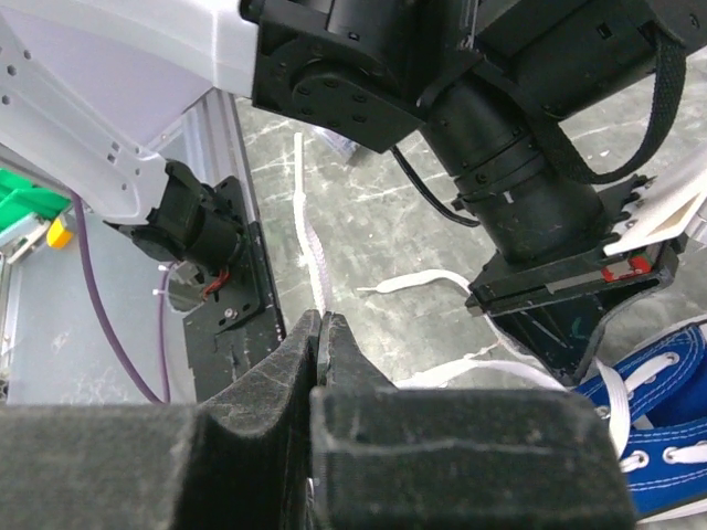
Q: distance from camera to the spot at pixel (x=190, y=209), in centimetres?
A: 47.0 centimetres
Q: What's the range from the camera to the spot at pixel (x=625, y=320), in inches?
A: 13.0 inches
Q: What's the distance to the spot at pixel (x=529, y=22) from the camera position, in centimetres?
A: 17.7 centimetres
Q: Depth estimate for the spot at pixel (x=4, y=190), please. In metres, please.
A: 0.846 metres
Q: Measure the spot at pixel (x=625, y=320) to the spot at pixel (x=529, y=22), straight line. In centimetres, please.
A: 23.4 centimetres
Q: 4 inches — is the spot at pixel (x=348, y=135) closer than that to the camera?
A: no
